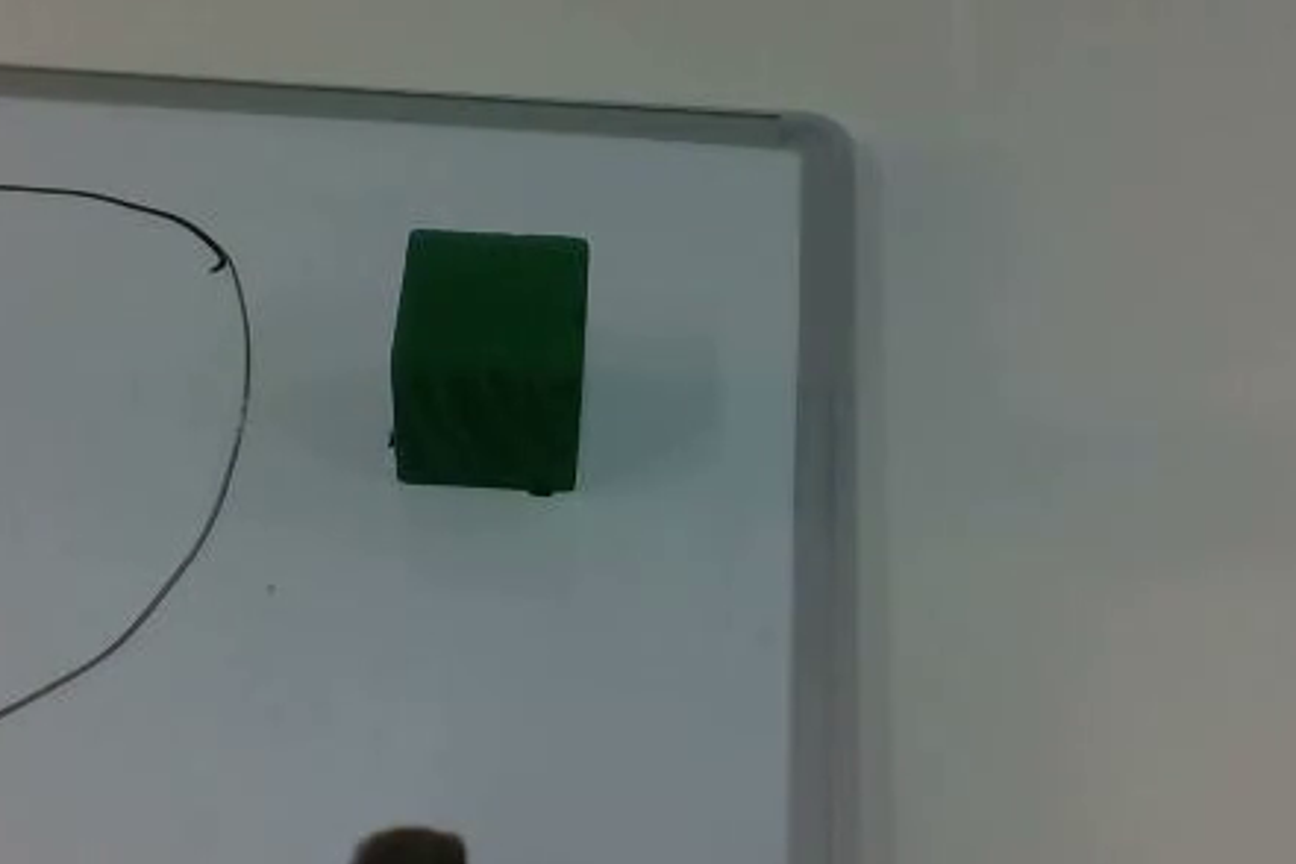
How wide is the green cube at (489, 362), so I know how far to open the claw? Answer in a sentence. The true width of the green cube at (489, 362) is 4.8 centimeters.
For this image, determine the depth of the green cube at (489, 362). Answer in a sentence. Seen from the camera, the green cube at (489, 362) lies at a depth of 44.7 centimeters.
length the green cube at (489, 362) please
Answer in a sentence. The longest side of the green cube at (489, 362) is approximately 6.7 centimeters.
